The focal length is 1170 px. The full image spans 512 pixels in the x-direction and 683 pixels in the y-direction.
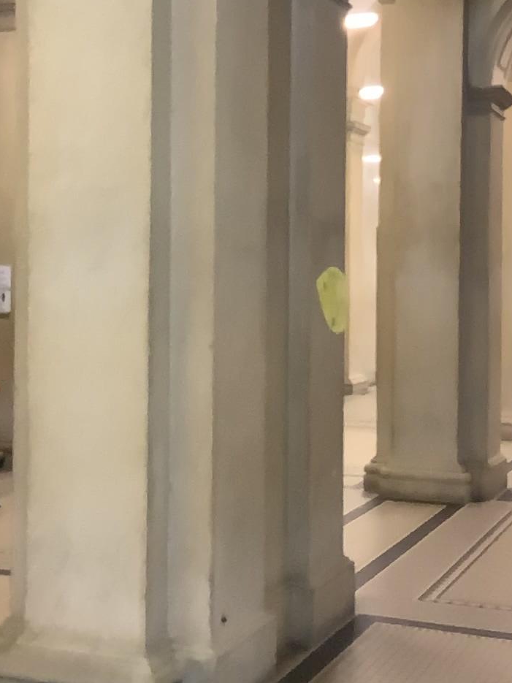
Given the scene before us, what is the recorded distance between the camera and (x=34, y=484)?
451cm

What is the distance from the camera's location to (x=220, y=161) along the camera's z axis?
467 centimetres

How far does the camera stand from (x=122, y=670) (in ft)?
14.4

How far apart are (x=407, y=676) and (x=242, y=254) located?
1839 mm

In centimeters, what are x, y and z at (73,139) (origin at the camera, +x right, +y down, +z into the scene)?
(-68, -76, 436)

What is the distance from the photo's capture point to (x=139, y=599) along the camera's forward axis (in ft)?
14.5

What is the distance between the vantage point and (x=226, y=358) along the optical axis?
15.4 ft

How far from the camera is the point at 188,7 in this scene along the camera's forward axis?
14.6 ft

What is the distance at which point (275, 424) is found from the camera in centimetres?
488

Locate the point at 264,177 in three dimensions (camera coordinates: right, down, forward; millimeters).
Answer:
(36, -671, 4793)

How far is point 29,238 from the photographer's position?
179 inches

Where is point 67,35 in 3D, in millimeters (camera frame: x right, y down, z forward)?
(-709, -1151, 4361)

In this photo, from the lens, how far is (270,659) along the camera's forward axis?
4833 millimetres
